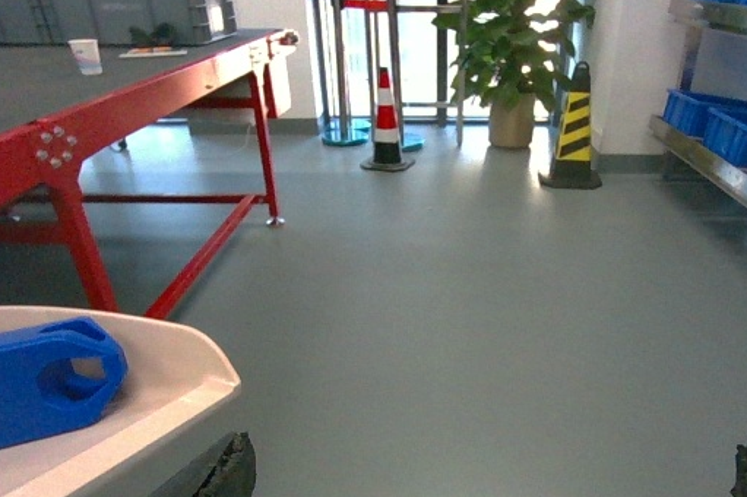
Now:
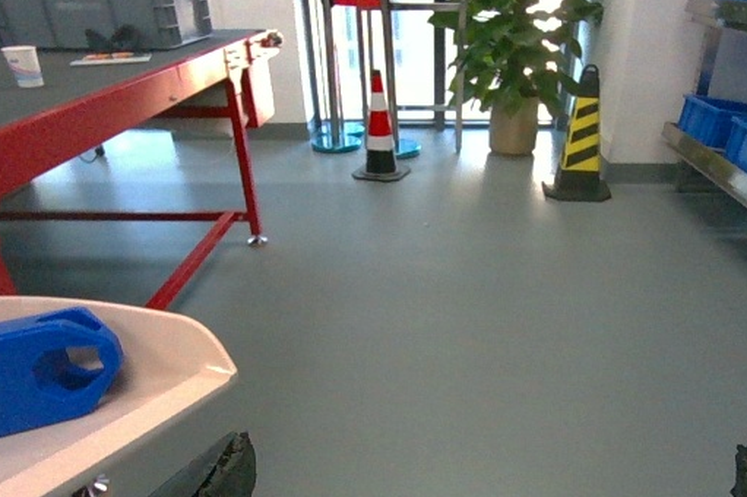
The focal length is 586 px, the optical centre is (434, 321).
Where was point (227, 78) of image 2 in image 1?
[251, 71]
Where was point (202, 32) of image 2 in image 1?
[228, 31]
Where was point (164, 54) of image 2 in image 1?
[198, 49]
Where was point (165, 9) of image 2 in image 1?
[198, 9]
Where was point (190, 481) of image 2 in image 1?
on the gripper
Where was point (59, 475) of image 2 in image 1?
moved
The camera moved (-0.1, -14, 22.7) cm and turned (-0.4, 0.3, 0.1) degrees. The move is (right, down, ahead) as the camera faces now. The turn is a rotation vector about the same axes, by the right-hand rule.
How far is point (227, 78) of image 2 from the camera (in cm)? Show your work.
In image 1: (251, 71)
Lens distortion: small
Without the rotation = (251, 71) rotated by (0.4, -0.3, -0.1) degrees = (247, 66)
Shift in x = 247 - 227 = 20 px
Pixels from centre = 247 - 434 = -187 px
Depth = (focal length * move right - pixels from centre * move ahead) / shift = (586 * (-0.1) - (-187) * 22.7) / 20 = (-58.6 - (-4244.9)) / 20 = 4186.3 / 20 = 209.3 cm
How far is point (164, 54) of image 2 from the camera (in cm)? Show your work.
In image 1: (198, 49)
Lens distortion: small
Without the rotation = (198, 49) rotated by (0.4, -0.3, -0.1) degrees = (193, 44)
Shift in x = 193 - 164 = 29 px
Pixels from centre = 193 - 434 = -241 px
Depth = (focal length * move right - pixels from centre * move ahead) / shift = (586 * (-0.1) - (-241) * 22.7) / 29 = (-58.6 - (-5470.7)) / 29 = 5412.1 / 29 = 186.6 cm
